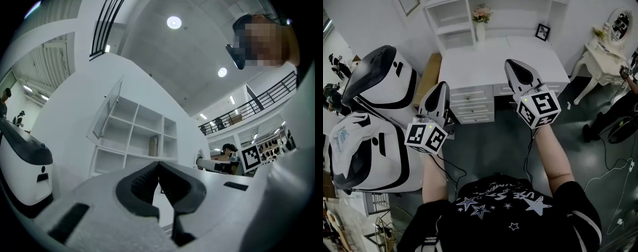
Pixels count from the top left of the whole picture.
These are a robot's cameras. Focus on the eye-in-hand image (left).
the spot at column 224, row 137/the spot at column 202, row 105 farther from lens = The spot at column 202, row 105
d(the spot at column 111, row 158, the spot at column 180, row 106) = 2.10 metres
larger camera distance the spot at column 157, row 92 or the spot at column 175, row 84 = The spot at column 175, row 84
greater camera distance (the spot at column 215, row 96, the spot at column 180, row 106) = The spot at column 215, row 96
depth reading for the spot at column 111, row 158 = 0.73 metres
